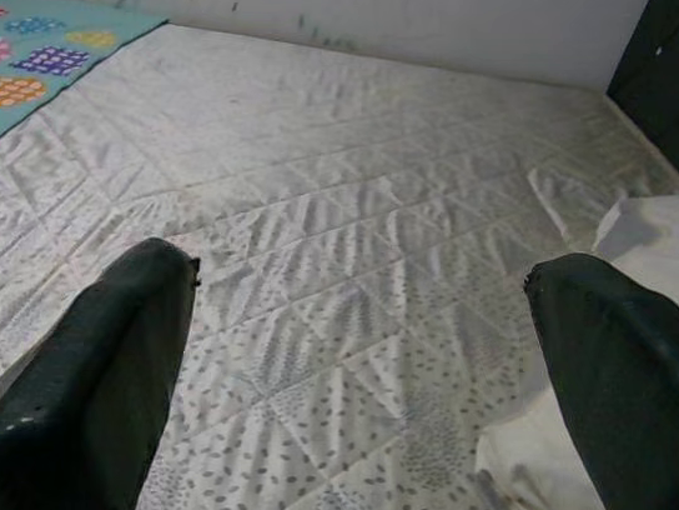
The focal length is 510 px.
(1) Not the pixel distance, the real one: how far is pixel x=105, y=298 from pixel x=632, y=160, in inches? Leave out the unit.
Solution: 47.3
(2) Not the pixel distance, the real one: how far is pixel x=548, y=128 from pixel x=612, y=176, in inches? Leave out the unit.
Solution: 7.9
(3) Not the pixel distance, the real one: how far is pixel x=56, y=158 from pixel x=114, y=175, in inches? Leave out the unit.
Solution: 4.2
